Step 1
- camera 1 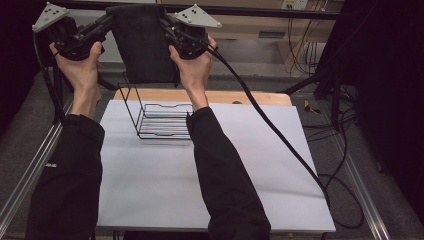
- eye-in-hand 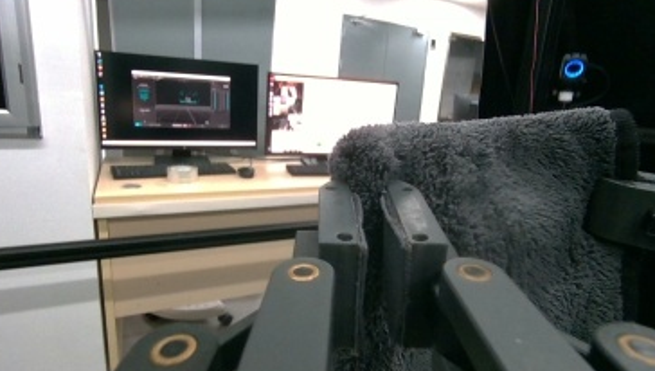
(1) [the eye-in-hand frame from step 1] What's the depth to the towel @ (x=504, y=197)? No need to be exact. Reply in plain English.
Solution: The camera is 15 cm from the towel @ (x=504, y=197).
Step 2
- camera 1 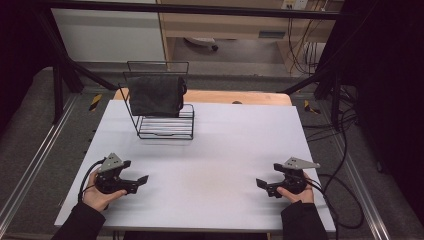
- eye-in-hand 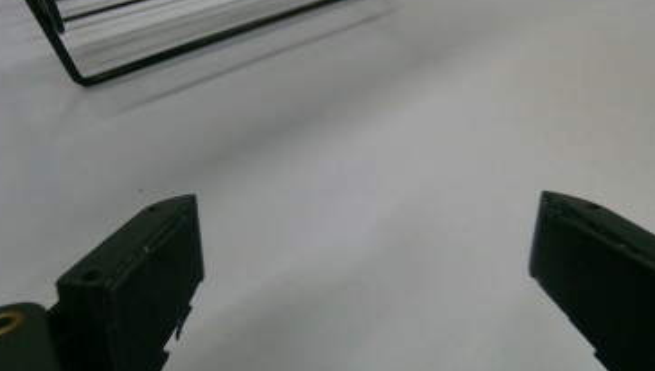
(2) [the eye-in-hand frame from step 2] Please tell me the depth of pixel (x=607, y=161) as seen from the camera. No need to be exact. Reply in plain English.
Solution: 19 cm from the camera.
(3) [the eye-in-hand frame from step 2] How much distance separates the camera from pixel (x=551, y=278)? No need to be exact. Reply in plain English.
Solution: About 8 cm.
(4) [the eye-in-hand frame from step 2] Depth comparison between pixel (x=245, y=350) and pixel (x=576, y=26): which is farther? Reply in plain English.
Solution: Pixel (x=576, y=26) is more distant.
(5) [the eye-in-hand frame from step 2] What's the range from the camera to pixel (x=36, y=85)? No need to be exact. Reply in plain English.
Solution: Roughly 18 cm.
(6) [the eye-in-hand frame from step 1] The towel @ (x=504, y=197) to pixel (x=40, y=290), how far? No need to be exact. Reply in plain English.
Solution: Best guess: 134 cm.
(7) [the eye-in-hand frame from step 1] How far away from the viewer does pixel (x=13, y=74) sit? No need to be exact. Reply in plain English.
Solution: 95 cm or so.
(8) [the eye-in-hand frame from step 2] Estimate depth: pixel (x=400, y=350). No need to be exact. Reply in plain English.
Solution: 13 cm or so.
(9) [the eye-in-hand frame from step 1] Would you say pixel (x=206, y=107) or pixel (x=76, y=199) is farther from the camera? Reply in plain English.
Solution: pixel (x=206, y=107)
